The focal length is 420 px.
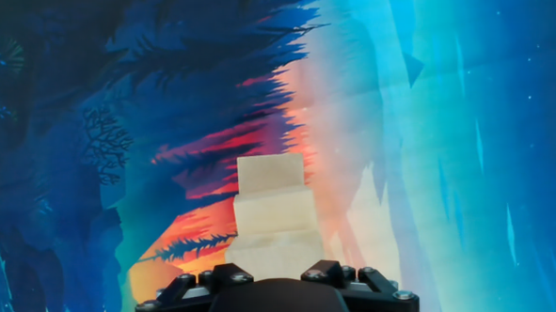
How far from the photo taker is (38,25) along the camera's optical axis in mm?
423

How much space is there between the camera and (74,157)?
0.42 meters

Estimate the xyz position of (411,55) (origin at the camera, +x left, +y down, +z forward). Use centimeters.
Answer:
(-14.1, -10.6, 45.0)

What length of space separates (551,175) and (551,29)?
158 millimetres

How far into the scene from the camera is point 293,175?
1.235ft

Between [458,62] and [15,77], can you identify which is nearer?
[15,77]

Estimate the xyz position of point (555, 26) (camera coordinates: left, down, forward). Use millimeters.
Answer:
(-302, -141, 462)

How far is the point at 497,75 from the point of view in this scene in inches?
17.94

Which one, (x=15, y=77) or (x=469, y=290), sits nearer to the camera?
(x=15, y=77)

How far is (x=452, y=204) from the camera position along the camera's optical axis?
0.45 metres

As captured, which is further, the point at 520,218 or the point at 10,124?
the point at 520,218

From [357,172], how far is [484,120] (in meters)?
0.15

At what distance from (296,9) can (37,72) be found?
26.6 cm

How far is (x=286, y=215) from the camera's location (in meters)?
0.32

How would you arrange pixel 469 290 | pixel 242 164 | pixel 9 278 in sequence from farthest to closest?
pixel 469 290
pixel 9 278
pixel 242 164

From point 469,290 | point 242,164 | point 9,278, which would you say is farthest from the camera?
point 469,290

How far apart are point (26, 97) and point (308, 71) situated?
28.0 centimetres

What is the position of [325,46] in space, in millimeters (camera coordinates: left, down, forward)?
(-49, -114, 443)

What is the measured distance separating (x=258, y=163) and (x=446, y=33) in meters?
0.25

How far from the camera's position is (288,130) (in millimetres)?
438

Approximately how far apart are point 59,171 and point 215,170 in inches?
5.97

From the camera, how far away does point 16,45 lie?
42.1cm

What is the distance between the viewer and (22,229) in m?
0.42
